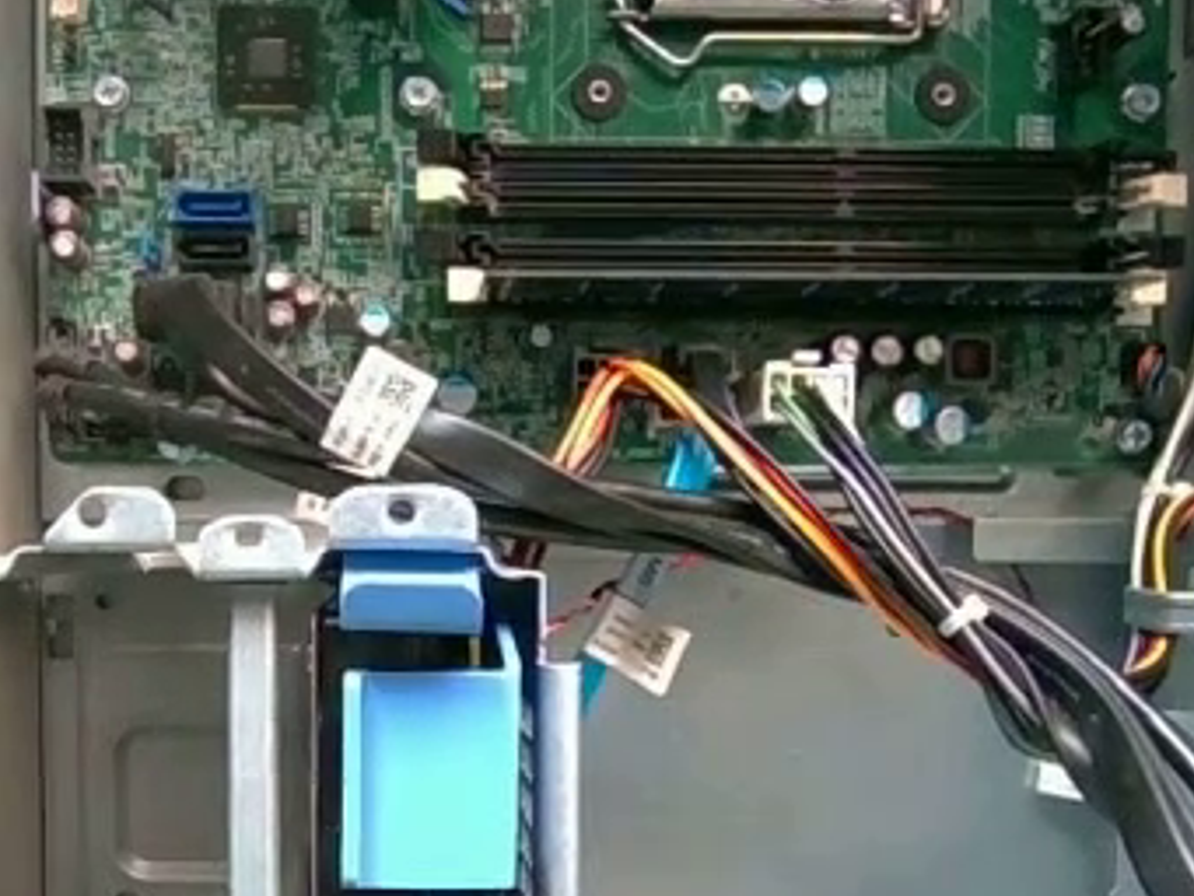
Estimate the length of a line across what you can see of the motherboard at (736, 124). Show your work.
True size ~ 24.2 cm
Opposite edges: (43, 124), (1167, 124)
Apparent size = 1167 - 43 = 1124 px
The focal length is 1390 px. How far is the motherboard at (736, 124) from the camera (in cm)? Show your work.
Distance = focal length * true size / apparent size = 1390 * 24.2 / 1124 = 29.9 cm
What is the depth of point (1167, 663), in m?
0.278
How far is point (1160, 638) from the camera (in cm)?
28.0
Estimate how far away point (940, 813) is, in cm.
32.7
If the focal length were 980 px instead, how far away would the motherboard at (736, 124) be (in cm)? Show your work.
Distance = focal length * true size / apparent size = 980 * 24.2 / 1124 = 21.1 cm
